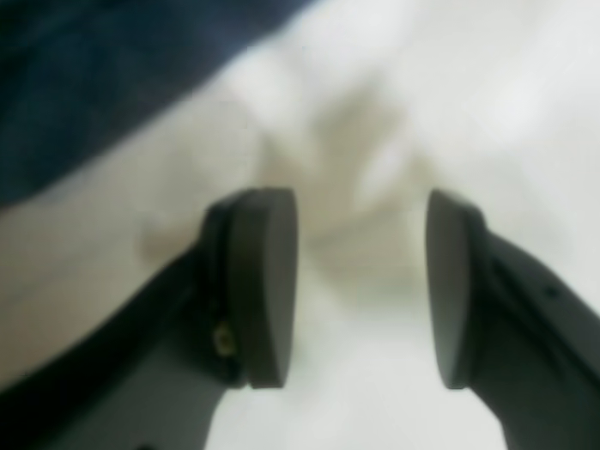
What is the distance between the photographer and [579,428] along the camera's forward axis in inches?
2.26

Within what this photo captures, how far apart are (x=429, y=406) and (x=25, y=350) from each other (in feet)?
0.475

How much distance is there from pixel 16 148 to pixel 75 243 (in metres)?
0.040

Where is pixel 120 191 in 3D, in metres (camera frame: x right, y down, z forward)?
(-0.061, -0.011, 0.172)

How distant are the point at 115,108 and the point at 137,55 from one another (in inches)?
0.77

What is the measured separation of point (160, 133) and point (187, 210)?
2.8 cm

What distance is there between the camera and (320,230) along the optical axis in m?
0.154

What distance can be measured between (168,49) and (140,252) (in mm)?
69

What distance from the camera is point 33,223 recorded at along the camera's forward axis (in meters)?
0.180

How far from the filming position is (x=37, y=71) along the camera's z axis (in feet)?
0.584

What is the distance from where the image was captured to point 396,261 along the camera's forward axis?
148 mm

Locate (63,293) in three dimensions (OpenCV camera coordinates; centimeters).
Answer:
(-8.2, 2.4, 17.6)

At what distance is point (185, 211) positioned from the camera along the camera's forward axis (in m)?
0.166

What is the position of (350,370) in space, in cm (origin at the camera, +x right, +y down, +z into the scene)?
(1.7, 4.7, 15.0)

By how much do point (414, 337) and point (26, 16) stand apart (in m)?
0.174

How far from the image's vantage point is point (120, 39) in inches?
6.71

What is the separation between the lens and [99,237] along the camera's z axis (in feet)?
0.569

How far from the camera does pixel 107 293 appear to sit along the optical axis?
0.565 feet
